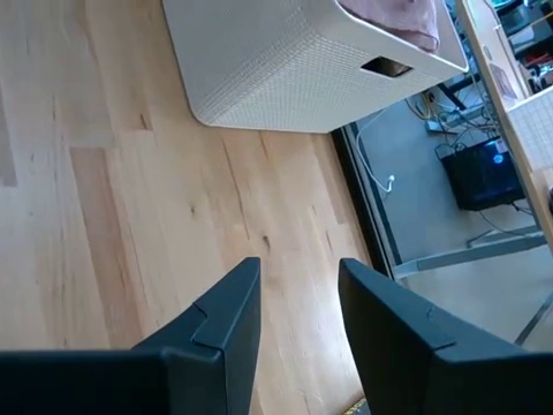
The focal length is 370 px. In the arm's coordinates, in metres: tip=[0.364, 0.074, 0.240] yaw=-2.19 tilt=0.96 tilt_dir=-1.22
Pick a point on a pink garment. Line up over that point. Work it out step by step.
Pink garment: pixel (404, 22)
Spot straight below the gripper: (77, 325)
Error right in the picture ≈ 0.199 m
Error up in the picture ≈ 0.282 m
Picture right, in the arm's axes = (cos(yaw), sin(yaw)) = (cos(-2.19), sin(-2.19)) = (-0.580, -0.814)
Picture up, in the arm's axes = (-sin(yaw), cos(yaw)) = (0.814, -0.580)
Move = error right × picture right + error up × picture up = 0.199 × (-0.580, -0.814) + 0.282 × (0.814, -0.580) = (0.114, -0.326) m
Goal = tip + move = (0.364, 0.074) + (0.114, -0.326) = (0.478, -0.252) m
Length of the move = √(0.114² + (-0.326)²) = 0.345 m
Lined up already (within 0.02 m)? 0.345 ≥ 0.02, so no
